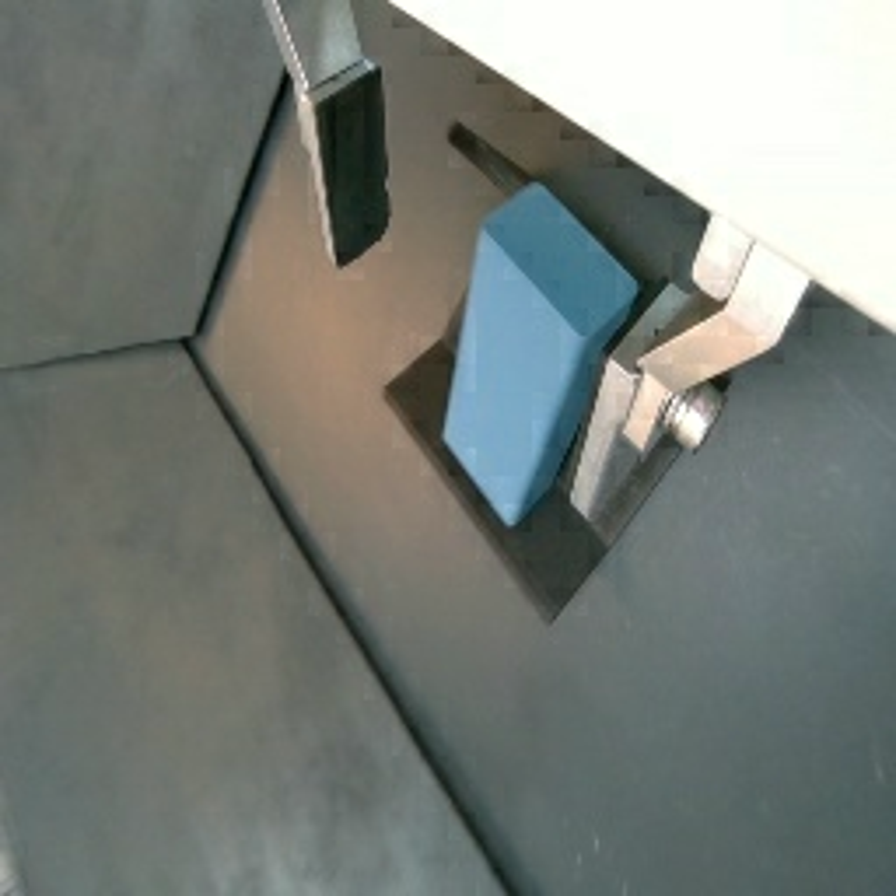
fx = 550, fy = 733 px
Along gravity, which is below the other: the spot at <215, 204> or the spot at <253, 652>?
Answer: the spot at <215, 204>
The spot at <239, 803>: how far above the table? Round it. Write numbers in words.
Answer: three inches
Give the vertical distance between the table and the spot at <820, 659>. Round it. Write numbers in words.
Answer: zero inches
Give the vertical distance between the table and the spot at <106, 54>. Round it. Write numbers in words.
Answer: three inches
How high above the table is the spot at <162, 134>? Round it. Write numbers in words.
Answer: two inches
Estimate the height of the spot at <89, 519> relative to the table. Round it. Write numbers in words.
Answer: three inches
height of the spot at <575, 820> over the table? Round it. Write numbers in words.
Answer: zero inches
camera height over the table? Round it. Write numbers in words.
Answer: ten inches
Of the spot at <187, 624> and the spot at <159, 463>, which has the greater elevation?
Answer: the spot at <187, 624>
